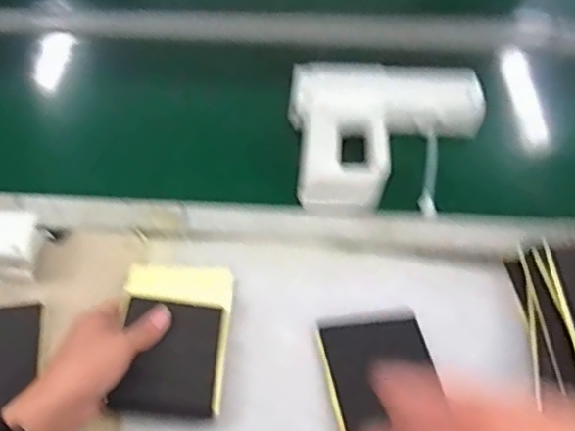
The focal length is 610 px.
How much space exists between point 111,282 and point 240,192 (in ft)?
1.620

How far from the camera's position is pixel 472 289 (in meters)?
0.595

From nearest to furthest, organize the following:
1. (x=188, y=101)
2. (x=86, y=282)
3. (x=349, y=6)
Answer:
(x=86, y=282), (x=188, y=101), (x=349, y=6)

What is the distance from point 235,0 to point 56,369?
3.342 feet

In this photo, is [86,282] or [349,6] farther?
[349,6]

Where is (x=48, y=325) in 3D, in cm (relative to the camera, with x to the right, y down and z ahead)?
(-23.1, 10.6, 55.4)

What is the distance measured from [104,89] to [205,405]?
580mm

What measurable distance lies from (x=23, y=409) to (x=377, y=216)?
1.422 ft

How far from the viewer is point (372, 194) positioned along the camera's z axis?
675mm

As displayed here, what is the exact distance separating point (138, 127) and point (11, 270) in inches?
17.24

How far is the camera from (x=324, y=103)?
71.8 cm

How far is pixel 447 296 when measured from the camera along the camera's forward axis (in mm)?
588

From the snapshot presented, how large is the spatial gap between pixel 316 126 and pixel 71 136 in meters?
0.437

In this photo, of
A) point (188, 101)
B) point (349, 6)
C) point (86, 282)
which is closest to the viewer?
point (86, 282)

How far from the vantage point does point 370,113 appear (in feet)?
2.384

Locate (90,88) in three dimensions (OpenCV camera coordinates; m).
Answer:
(-0.307, -0.196, 0.916)

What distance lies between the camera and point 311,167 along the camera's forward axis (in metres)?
0.675

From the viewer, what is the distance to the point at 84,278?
0.583 m

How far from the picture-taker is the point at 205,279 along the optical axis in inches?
22.81

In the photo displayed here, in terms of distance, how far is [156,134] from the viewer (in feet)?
3.244

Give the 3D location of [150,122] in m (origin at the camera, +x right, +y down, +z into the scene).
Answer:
(-0.226, -0.150, 0.976)
